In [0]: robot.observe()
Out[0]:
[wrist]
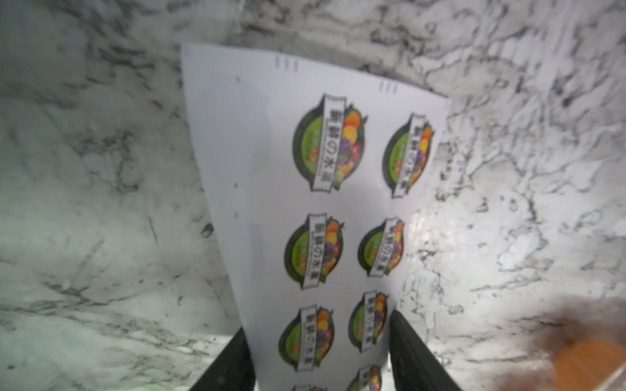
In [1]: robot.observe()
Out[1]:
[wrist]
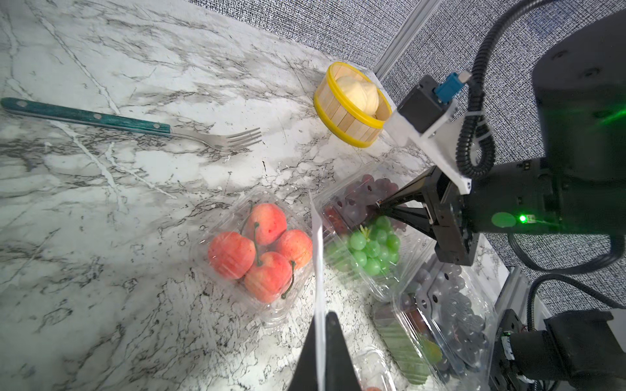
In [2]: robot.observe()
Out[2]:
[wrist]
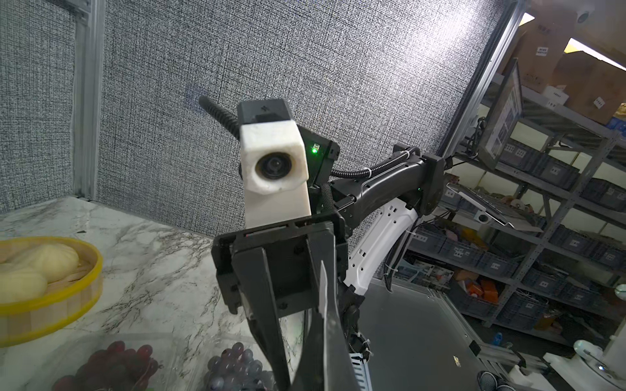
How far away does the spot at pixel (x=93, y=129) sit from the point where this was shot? Approximately 60 cm
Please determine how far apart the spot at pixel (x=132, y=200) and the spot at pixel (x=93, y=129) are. Approximately 20 cm
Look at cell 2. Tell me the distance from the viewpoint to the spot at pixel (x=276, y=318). Approximately 12 cm
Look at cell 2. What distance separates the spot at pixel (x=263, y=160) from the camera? Approximately 12 cm
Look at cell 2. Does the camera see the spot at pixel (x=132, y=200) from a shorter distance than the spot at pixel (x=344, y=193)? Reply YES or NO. NO
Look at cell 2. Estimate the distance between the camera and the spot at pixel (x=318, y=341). Approximately 7 cm
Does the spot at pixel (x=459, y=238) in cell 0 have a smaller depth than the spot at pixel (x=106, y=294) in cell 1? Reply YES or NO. YES
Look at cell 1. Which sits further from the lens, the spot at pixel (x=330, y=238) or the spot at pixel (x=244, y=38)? The spot at pixel (x=244, y=38)
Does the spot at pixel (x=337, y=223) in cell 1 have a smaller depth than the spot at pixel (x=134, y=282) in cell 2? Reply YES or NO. YES
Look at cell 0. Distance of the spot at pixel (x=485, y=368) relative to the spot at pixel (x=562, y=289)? Approximately 4 cm
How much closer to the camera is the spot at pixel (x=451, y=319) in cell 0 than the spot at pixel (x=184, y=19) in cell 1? 27 cm
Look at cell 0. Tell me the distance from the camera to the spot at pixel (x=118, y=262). Approximately 8 cm
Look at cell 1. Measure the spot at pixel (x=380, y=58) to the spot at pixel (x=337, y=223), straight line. Approximately 71 cm
